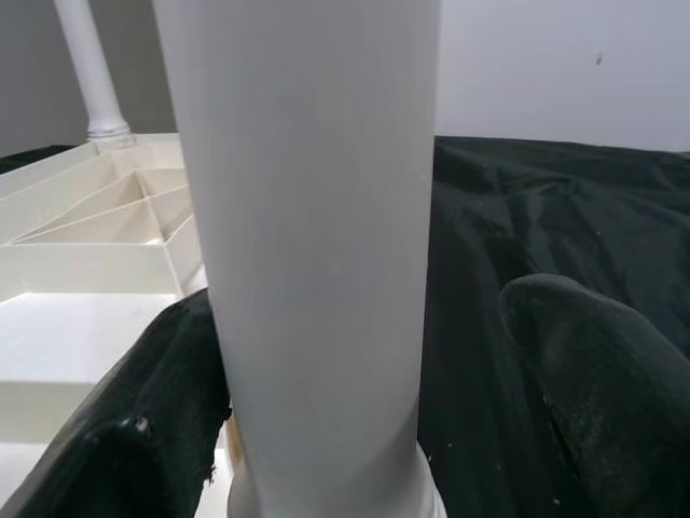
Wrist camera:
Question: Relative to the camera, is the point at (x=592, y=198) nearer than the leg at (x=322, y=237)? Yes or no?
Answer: no

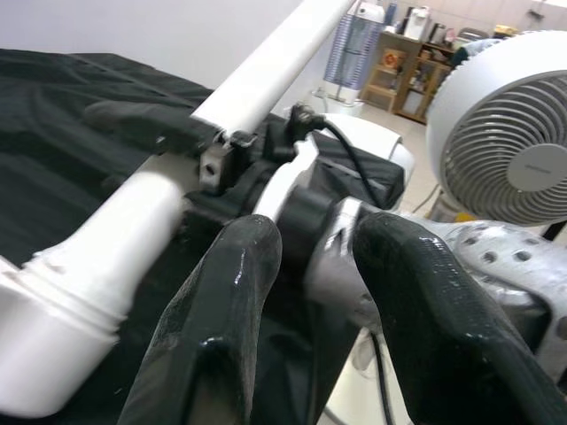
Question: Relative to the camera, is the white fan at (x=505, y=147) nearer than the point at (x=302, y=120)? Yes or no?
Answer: no

